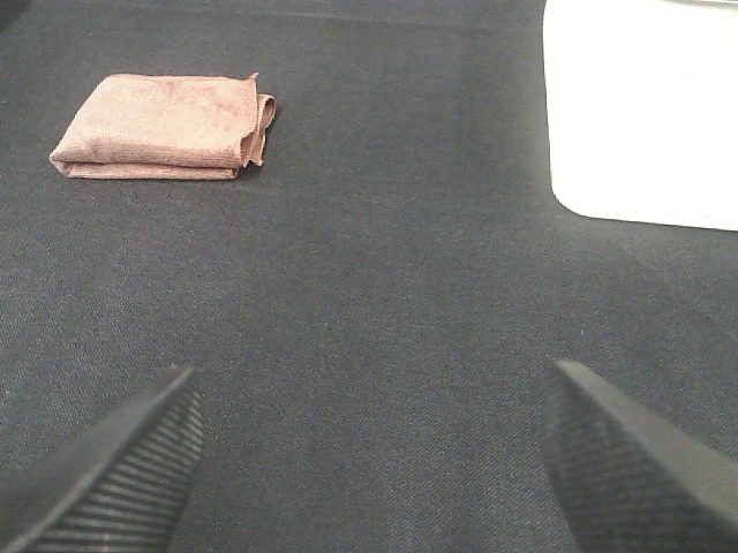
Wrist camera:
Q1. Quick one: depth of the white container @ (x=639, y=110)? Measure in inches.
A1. 21.8 inches

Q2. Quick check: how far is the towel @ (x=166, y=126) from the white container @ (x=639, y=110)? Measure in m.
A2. 0.439 metres

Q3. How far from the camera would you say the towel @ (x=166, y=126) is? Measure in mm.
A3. 516 millimetres

